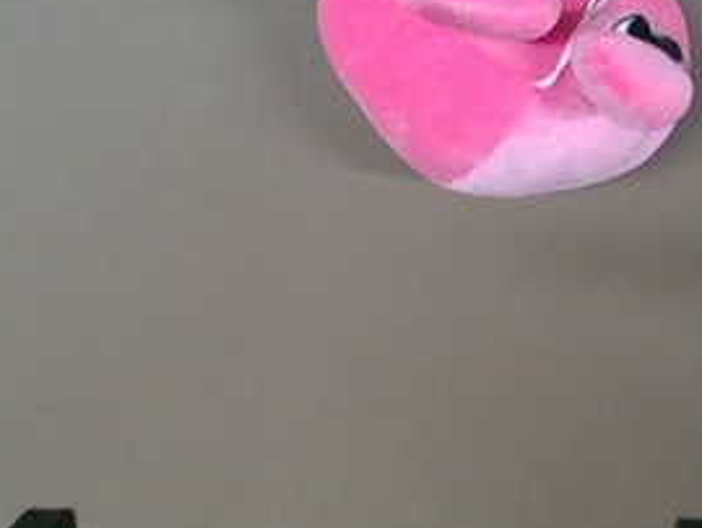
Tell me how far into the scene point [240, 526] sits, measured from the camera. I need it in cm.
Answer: About 66.9cm.
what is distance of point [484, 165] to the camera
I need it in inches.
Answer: About 17.9in.
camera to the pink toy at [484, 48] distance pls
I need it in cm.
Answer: About 41.0cm.
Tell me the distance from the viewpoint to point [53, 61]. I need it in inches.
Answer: About 22.9in.
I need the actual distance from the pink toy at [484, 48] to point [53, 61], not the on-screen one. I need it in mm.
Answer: About 283mm.
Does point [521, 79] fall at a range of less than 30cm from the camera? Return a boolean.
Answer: False
